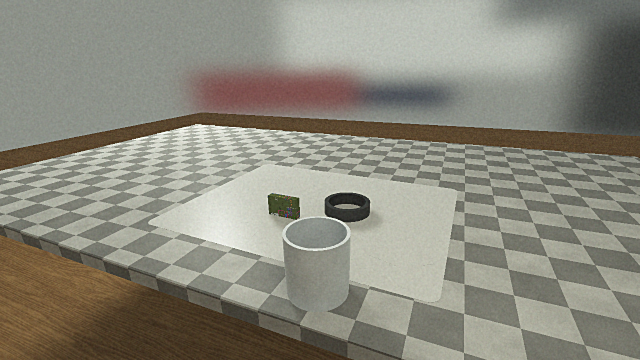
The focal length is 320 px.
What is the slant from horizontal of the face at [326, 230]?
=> 90°
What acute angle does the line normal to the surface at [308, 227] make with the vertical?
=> 90°
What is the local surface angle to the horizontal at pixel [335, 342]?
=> 89°
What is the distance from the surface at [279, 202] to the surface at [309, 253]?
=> 10.9 inches
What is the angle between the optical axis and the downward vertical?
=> 70°
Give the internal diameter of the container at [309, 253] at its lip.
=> 3.1 inches
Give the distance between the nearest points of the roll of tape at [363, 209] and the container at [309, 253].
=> 6.2 inches
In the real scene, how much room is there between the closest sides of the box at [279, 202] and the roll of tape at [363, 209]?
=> 2.0 inches
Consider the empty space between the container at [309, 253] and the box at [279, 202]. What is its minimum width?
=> 6.5 inches
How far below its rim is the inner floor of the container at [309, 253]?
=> 3.4 inches
